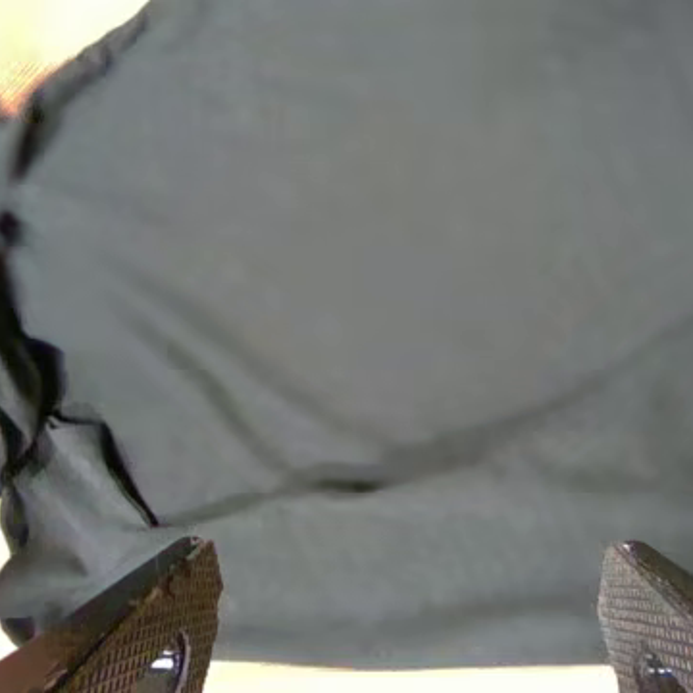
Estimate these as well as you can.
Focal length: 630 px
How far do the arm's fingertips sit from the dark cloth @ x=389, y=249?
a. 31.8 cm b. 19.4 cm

b.

